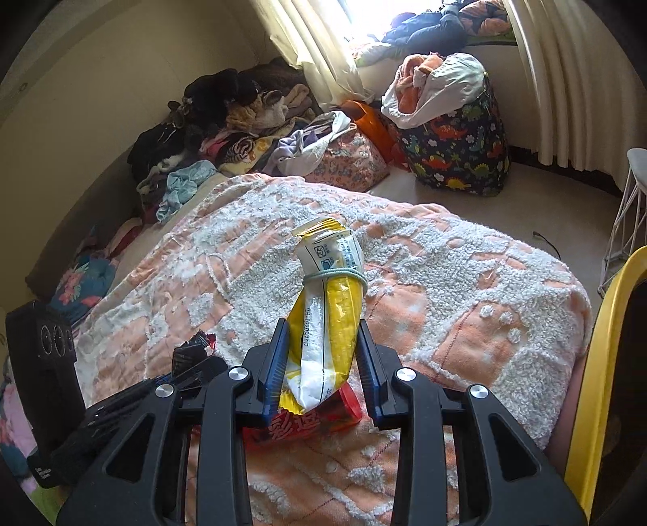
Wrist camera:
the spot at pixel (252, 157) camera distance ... 1455 millimeters
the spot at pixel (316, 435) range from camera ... 140 millimeters
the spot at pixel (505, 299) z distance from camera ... 149 millimeters
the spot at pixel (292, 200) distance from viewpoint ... 389 millimeters
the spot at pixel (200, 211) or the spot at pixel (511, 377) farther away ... the spot at pixel (200, 211)
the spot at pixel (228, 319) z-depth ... 266 millimeters
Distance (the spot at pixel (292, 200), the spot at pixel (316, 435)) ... 334 millimeters
